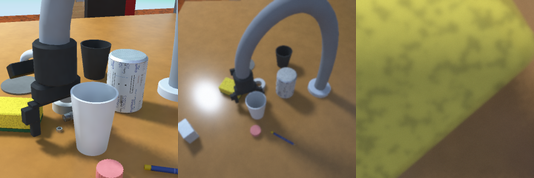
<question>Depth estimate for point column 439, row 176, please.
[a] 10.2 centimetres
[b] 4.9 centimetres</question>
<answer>a</answer>
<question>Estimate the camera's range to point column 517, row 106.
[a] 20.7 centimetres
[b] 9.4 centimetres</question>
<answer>b</answer>
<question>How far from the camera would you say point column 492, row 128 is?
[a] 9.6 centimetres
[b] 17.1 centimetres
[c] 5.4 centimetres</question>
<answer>a</answer>
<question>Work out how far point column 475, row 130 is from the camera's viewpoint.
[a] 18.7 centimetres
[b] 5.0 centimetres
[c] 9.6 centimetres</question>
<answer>c</answer>
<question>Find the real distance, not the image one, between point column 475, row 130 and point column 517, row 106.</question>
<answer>1.0 centimetres</answer>
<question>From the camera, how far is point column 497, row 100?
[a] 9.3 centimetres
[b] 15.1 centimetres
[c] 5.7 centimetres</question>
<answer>a</answer>
